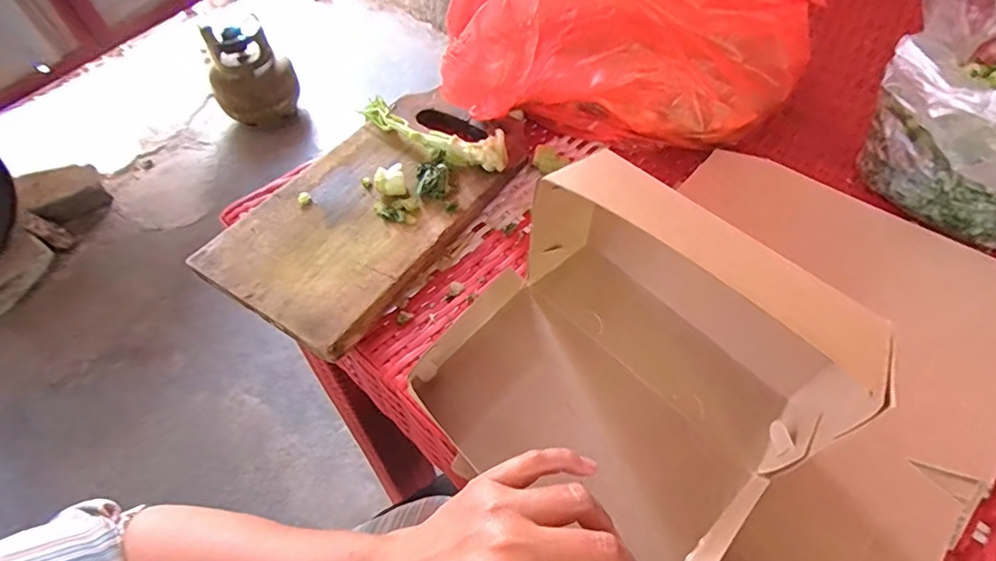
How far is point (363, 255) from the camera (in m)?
0.44
